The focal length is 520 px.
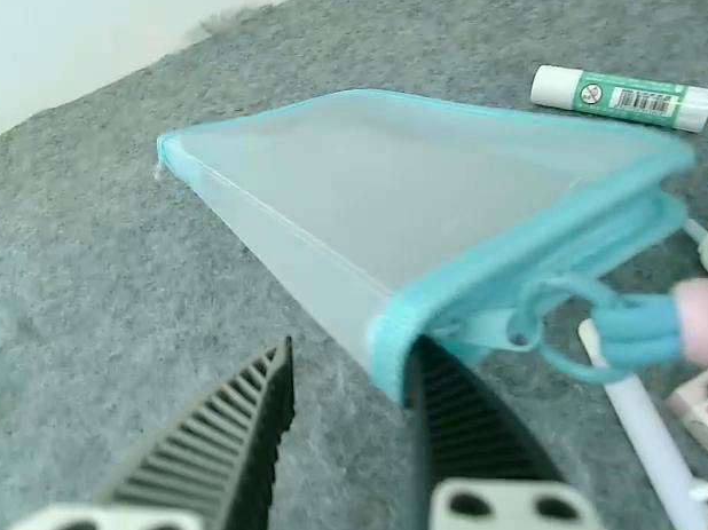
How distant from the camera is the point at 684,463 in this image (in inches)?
6.78

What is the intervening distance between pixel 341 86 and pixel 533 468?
0.293 metres

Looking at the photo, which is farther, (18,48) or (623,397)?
(18,48)

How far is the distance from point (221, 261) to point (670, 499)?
21.7 centimetres

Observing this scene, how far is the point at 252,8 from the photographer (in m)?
0.415

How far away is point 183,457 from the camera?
86mm

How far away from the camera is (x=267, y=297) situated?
0.254 meters

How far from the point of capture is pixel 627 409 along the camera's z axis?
0.600ft

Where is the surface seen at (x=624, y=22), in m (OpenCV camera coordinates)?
(0.155, -0.139, 0.299)

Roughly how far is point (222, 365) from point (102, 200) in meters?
0.159

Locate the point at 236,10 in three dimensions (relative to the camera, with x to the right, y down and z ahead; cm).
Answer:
(-9.4, -20.3, 41.4)

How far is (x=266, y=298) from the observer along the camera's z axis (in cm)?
25.4

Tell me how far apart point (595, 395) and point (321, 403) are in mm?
106

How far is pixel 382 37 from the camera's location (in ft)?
1.151

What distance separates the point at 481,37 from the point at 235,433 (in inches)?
12.07

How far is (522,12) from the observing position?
32.8cm

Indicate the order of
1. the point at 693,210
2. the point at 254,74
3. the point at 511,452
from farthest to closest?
the point at 254,74 → the point at 693,210 → the point at 511,452

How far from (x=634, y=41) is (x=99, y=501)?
327 millimetres

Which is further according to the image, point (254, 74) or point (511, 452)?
point (254, 74)

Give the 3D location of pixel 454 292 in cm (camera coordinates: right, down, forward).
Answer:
(2.3, 0.6, 11.8)

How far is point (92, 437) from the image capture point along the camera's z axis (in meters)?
0.235

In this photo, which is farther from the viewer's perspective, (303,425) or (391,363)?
(303,425)

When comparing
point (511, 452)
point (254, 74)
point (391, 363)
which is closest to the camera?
point (511, 452)
